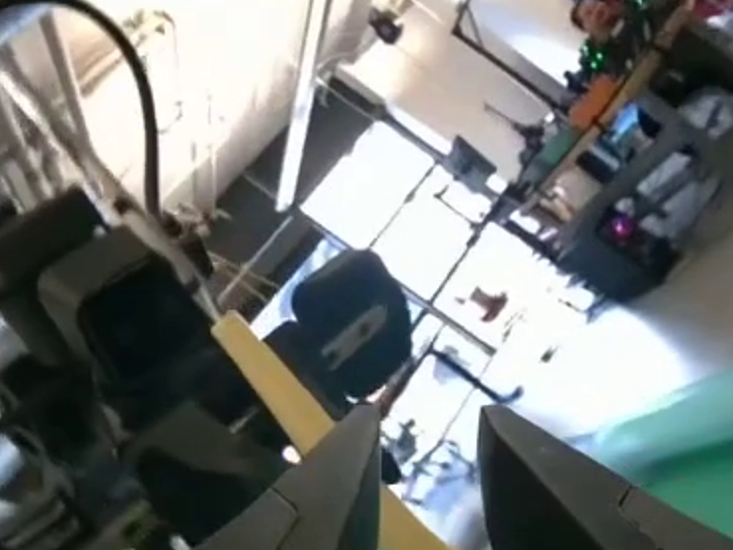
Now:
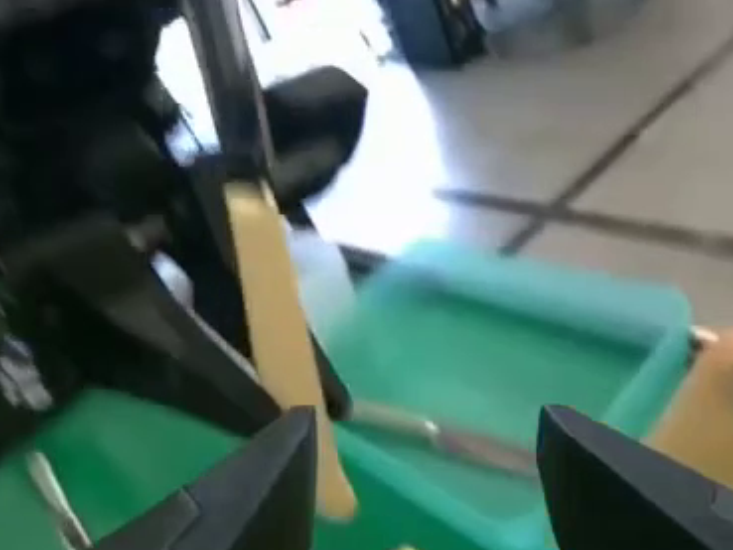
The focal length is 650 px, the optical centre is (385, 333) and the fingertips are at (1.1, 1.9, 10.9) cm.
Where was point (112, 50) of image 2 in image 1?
[171, 308]
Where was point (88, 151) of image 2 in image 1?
[171, 370]
